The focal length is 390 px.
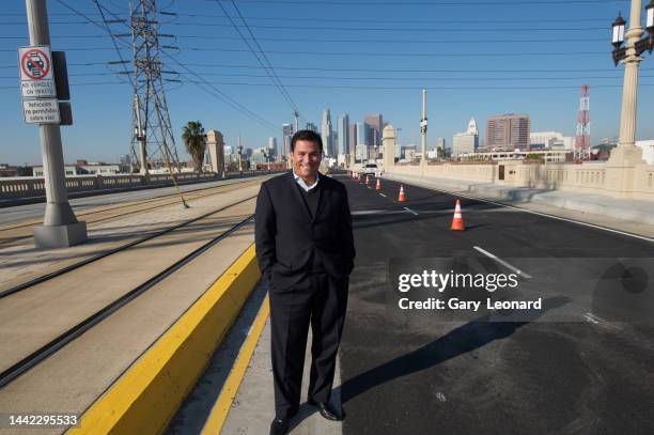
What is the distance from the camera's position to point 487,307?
16.5 ft

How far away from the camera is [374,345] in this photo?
399cm

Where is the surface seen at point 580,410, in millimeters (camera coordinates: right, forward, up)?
(1889, 2871, -1439)

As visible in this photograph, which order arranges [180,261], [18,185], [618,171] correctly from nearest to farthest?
[180,261] < [618,171] < [18,185]

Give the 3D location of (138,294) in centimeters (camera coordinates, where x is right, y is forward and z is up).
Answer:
(-250, 511, -102)

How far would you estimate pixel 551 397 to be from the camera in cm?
305

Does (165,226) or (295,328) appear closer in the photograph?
(295,328)

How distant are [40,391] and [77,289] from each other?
8.85 ft

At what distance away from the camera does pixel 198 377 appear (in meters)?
3.36

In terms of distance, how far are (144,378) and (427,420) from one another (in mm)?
2050

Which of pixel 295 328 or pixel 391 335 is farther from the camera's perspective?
pixel 391 335

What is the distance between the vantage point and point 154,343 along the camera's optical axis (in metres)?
3.65

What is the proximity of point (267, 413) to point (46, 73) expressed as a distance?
8294mm

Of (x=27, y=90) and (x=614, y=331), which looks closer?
(x=614, y=331)

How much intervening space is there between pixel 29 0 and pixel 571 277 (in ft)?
36.4

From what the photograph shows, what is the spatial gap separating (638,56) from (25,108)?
19574mm

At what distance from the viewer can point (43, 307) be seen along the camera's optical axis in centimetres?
466

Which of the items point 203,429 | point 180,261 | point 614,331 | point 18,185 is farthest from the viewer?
point 18,185

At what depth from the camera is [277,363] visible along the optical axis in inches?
110

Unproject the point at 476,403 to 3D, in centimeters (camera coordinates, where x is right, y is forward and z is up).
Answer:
(115, 299, -144)

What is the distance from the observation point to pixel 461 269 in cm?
664

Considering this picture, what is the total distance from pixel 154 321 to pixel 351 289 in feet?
8.98

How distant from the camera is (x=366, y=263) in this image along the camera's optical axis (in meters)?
7.28
